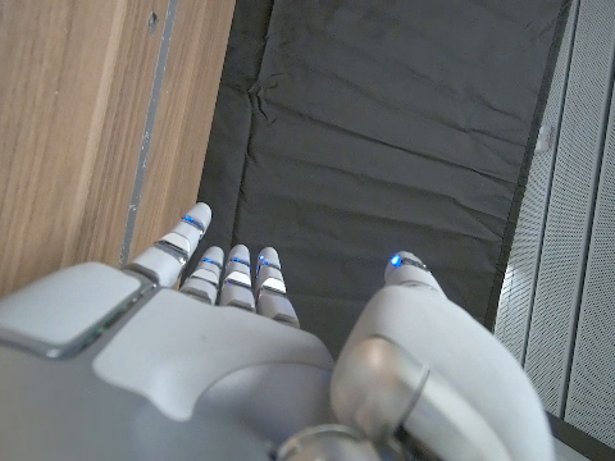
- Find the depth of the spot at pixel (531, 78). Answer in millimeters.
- 829 mm
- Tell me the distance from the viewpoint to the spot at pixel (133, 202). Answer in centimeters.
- 25.9 cm
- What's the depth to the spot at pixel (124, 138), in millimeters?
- 222 mm
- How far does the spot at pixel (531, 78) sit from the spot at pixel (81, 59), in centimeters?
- 104.9 cm
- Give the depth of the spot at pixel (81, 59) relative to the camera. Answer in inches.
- 6.2 in
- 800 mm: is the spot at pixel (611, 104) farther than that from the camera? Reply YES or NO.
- YES
